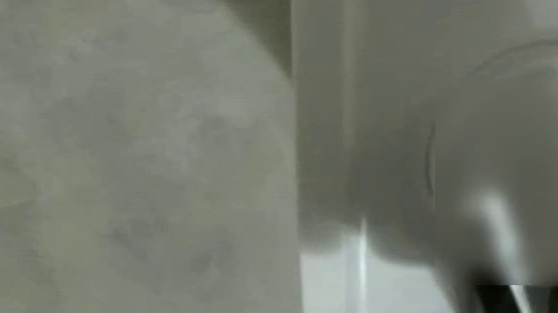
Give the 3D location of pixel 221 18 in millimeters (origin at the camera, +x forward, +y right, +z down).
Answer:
(310, -22, -55)

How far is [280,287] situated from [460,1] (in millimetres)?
241

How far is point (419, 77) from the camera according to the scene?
14.7 cm

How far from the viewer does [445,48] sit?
0.473 ft

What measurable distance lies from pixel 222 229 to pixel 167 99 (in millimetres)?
66

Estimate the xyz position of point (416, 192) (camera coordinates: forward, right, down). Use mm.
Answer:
(156, 30, 8)

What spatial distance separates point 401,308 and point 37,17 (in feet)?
0.706

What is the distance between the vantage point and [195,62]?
0.320 meters

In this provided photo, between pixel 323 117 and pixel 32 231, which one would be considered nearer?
pixel 323 117

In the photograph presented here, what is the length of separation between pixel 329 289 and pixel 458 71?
0.187 ft

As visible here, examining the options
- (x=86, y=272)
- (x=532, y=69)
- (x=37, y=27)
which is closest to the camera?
(x=532, y=69)

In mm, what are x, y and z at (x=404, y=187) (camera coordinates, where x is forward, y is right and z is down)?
(155, 27, 7)

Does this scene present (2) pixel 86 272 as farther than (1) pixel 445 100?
Yes

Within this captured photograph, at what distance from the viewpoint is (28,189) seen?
1.157 feet

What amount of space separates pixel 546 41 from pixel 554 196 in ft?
0.102

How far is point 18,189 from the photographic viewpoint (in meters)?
0.353

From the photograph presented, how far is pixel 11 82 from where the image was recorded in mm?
332

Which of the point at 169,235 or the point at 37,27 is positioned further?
the point at 169,235

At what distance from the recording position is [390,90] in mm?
149

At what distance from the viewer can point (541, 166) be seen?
0.137 meters

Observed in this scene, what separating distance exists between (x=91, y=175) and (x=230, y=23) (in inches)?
3.77

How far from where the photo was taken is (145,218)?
0.353m

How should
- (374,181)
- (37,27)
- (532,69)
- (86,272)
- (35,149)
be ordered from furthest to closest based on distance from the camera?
(86,272), (35,149), (37,27), (374,181), (532,69)
